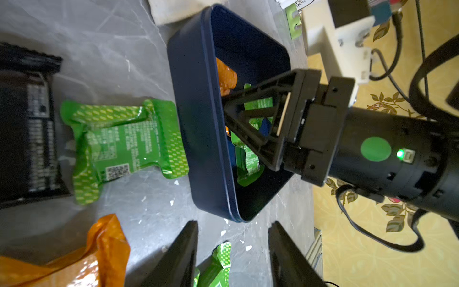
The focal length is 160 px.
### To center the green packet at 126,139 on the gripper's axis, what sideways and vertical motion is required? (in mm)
left 75 and up 36

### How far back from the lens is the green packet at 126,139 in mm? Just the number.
116

